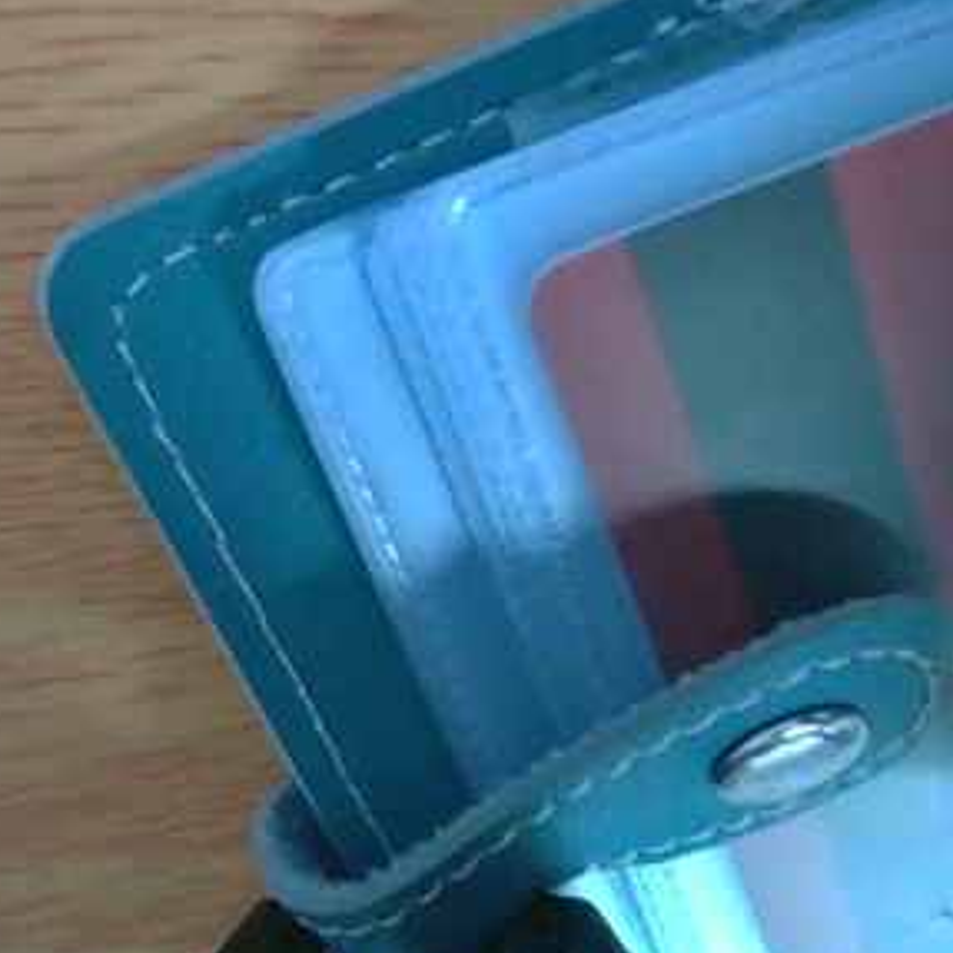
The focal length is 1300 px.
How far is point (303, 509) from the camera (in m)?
0.080
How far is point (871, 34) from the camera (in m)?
0.070
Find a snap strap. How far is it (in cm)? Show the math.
Position in the image: (811, 708)
Endpoints: (316, 932), (913, 739)
Size in the image = √((913 - 316)² + (932 - 739)²) = 627 px
True size ≈ 4.2 cm
Distance = focal length × true size / size in the image = 1300 × 4.2 / 627 = 8.7 cm
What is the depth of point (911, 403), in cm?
7.8
